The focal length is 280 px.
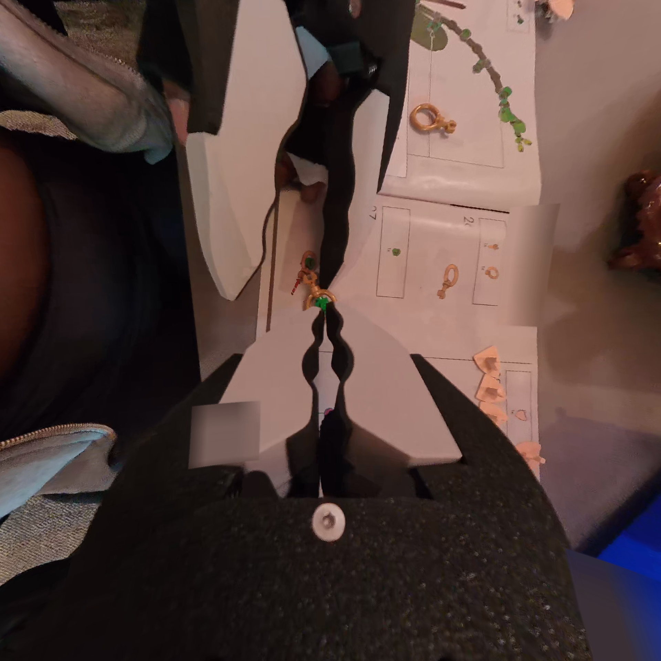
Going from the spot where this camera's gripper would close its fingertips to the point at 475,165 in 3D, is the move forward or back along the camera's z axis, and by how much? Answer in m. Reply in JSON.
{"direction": "forward", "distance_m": 0.040}

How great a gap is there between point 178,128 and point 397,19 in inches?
3.73

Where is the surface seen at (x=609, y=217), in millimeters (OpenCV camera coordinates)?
(195, -79, 194)

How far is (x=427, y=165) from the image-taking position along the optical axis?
178 millimetres

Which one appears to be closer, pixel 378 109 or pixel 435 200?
pixel 378 109

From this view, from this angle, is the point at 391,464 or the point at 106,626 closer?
the point at 106,626

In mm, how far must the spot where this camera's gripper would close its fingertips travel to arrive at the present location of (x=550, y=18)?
276

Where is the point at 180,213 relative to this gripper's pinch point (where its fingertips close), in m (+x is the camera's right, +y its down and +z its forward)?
(-0.151, -0.108, 0.139)

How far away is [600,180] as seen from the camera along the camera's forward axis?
0.196 meters

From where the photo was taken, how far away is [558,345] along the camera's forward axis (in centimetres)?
18.0

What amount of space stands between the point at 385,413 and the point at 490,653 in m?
0.043

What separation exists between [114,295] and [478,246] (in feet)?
0.914

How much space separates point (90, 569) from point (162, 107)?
231 mm

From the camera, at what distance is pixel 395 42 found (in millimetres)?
113

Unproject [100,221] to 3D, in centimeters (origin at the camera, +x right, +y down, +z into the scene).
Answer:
(-18.8, -8.9, 22.7)

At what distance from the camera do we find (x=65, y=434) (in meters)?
0.168

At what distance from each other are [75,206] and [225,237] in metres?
0.208

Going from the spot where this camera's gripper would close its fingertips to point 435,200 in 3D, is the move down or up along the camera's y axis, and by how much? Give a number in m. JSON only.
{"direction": "up", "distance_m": 0.073}

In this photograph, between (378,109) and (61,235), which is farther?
(61,235)

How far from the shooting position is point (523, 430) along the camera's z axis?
17.2 cm

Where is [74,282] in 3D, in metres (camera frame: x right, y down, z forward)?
(-0.186, -0.035, 0.202)

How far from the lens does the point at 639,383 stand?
186 mm

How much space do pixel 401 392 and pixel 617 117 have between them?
28.4 centimetres

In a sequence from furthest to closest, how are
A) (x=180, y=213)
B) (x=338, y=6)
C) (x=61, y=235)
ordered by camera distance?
(x=180, y=213) > (x=61, y=235) > (x=338, y=6)

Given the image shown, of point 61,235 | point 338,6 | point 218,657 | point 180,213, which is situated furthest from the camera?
point 180,213

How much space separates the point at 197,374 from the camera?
27.2cm

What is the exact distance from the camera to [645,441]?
182mm
